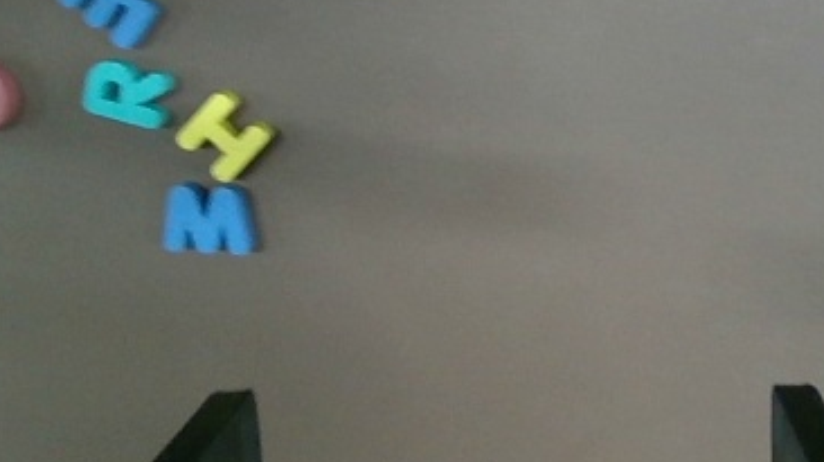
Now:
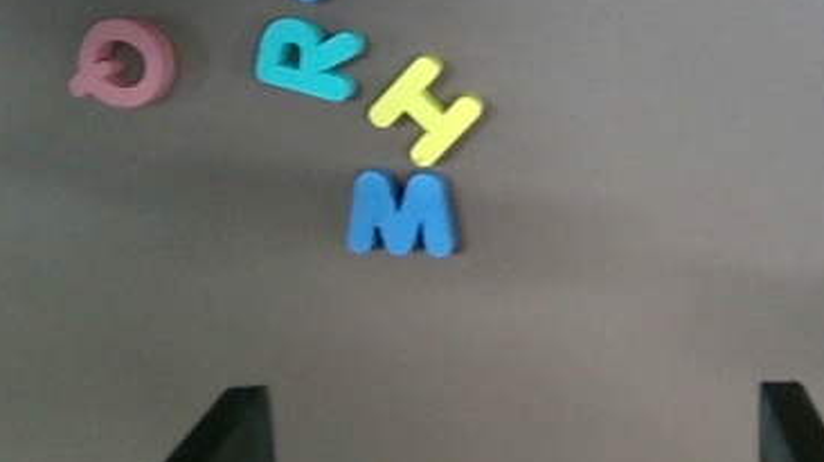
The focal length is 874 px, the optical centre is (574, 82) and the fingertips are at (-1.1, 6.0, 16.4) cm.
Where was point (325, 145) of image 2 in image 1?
[143, 163]
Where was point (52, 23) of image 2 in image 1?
out of view
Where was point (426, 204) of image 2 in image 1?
[227, 211]
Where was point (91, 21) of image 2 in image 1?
out of view
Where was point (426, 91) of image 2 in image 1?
[225, 121]
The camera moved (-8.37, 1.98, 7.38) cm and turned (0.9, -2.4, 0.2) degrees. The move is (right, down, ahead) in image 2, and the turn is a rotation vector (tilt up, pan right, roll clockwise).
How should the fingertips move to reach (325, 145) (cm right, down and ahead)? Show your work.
In image 1: (143, 163)
Lens distortion: small
With the camera's turn undone = (143, 163) rotated by (-0.9, 2.4, -0.2) degrees = (187, 177)
Shift in x = 187 - 325 = -138 px
Pixels from centre = 187 - 574 = -387 px
Depth = (focal length * move right - pixels from centre * move ahead) / shift = (874 * (-8.37) - (-387) * 7.38) / (-138) = (-7315.38 - (-2856.06)) / (-138) = -4459.32 / (-138) = 32.3 cm
Right of the camera = (x - centre x) * depth / focal length = (325 - 574) * 32.3 / 874 = -9.2 cm
Down from the camera = (y - centre y) * depth / focal length = (145 - 82) * 32.3 / 874 = 2.3 cm
Offset = (right, down, depth) - fingertips = (-9.2, 2.3, 32.3) - (-1.1, 6.0, 16.4) = (-8.1, -3.7, 15.9) cm
Would closing now pinch that exact spot? no
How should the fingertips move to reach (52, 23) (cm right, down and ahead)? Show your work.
In image 1: out of view, so can't triangulate
Estimated depth ~ 31.8 cm
Right of the camera ~ -19.2 cm
Down from the camera ~ -2.2 cm
Offset = (right, down, depth) - fingertips = (-19.2, -2.2, 31.8) - (-1.1, 6.0, 16.4) = (-18.1, -8.2, 15.4) cm
Would closing now pinch that exact spot? no
